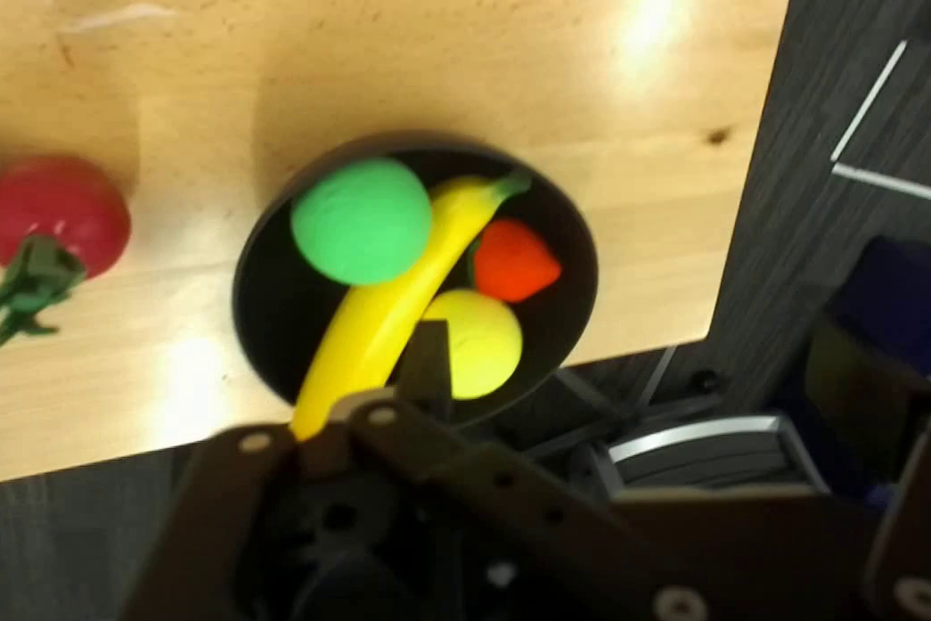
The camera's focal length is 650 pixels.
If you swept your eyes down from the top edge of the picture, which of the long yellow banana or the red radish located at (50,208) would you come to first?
the red radish
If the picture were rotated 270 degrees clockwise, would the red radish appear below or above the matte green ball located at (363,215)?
below
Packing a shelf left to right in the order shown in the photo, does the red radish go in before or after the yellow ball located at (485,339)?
before
